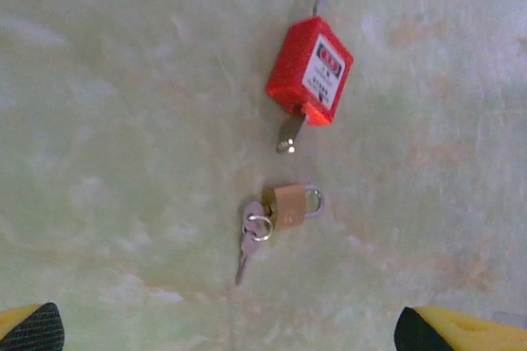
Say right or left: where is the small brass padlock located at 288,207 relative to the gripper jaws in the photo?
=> Right.
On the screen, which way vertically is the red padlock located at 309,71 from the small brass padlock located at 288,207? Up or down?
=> Up.
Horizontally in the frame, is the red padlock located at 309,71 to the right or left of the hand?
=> Right.
